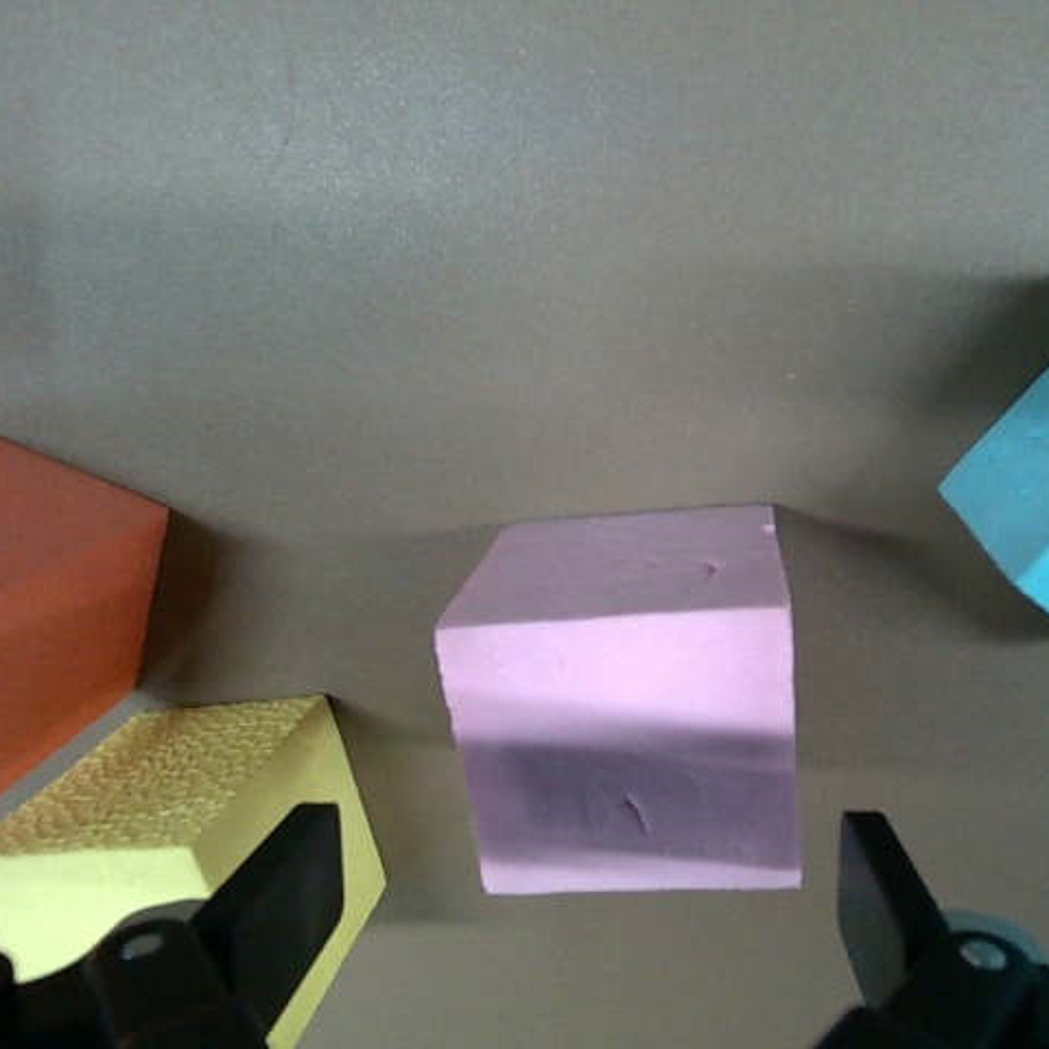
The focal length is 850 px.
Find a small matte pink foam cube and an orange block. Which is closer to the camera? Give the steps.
Small matte pink foam cube: at (617, 650), depth ≈ 14.9 cm
Orange block: at (49, 551), depth ≈ 18.3 cm
Compare the depths: 14.9 < 18.3
Closer: small matte pink foam cube
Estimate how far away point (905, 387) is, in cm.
18.5
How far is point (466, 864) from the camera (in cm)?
24.3
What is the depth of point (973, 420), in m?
0.186
